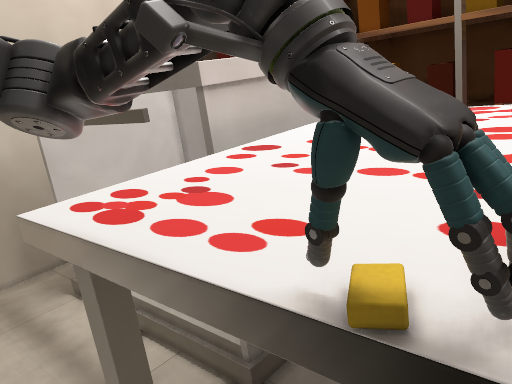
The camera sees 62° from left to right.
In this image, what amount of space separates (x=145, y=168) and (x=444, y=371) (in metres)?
2.199

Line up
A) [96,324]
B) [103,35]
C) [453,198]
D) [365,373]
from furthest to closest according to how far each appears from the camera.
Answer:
[96,324], [103,35], [365,373], [453,198]

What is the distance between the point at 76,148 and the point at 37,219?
152.7 centimetres

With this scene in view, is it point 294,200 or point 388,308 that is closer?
point 388,308

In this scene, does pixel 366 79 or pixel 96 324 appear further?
pixel 96 324

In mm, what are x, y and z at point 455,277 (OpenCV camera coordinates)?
(139, 60, 300)

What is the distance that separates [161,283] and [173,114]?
2100 millimetres

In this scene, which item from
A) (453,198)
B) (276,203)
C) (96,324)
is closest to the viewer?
(453,198)

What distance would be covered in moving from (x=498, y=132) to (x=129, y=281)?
642 millimetres

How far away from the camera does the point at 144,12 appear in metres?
0.237

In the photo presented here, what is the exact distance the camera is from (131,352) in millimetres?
692

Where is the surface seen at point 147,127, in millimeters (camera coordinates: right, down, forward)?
(-577, -343, 2287)

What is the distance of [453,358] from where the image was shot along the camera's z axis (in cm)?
22.3

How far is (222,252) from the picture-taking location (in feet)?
1.315

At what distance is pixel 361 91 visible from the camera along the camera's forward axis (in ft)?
0.745

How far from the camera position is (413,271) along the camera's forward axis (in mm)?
316

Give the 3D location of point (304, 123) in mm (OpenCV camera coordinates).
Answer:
(158, -223, 1398)

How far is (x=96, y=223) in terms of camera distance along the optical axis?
1.802 ft

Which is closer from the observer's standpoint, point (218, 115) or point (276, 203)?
point (276, 203)

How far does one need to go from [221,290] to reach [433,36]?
8.821 feet

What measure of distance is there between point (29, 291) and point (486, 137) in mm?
2427

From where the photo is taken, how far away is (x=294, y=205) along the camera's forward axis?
1.657 ft

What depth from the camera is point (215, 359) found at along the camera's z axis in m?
1.390
